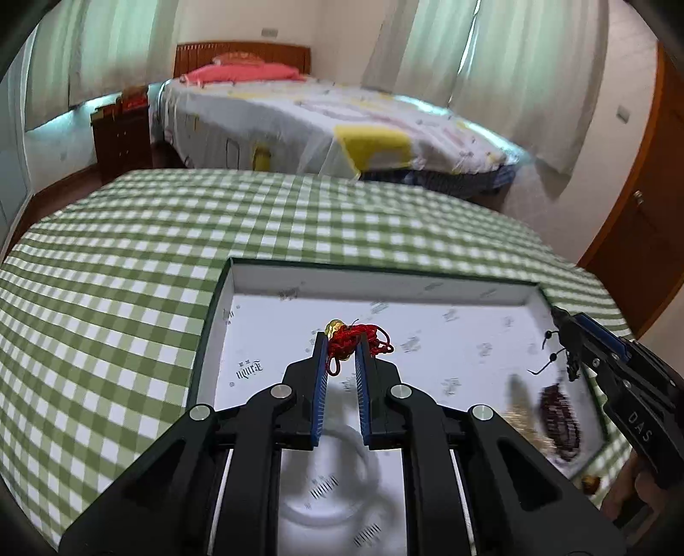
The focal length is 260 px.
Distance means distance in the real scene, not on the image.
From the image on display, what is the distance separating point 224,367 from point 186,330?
0.05 metres

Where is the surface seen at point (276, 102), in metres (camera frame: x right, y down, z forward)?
(-0.169, -0.440, 0.553)

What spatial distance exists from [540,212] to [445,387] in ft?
5.51

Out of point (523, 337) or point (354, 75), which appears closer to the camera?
point (523, 337)

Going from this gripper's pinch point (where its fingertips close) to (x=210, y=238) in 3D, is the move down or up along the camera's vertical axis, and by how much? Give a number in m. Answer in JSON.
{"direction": "up", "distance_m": 0.074}

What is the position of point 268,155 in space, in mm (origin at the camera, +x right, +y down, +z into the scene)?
(-173, -281, 551)

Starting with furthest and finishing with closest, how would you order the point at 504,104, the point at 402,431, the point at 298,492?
the point at 504,104 > the point at 298,492 > the point at 402,431

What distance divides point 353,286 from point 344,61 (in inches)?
99.60

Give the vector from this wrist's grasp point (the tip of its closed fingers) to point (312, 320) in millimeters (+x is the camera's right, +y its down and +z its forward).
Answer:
(-23, 0, 72)

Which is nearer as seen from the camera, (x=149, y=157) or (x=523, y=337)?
(x=523, y=337)

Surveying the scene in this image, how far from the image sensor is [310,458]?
0.420ft

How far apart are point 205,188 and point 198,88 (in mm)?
1275

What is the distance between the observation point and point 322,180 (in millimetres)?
411

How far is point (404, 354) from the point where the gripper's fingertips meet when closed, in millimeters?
85

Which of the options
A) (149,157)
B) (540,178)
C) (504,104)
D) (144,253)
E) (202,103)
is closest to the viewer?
(144,253)

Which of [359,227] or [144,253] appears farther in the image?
[359,227]

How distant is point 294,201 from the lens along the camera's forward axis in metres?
0.33

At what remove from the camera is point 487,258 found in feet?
1.06

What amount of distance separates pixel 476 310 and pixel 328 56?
2727mm

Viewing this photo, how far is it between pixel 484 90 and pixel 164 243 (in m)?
1.77

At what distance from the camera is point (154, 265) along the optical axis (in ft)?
0.69

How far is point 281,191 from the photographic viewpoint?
34.9 centimetres

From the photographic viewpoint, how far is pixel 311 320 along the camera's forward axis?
7.99 inches

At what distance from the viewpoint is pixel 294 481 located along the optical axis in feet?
0.38

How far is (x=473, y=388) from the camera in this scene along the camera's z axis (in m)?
0.18

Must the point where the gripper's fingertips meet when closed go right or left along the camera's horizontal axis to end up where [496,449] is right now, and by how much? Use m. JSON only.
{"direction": "right", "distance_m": 0.038}

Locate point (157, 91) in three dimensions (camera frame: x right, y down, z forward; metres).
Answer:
(-1.426, -1.419, 1.260)
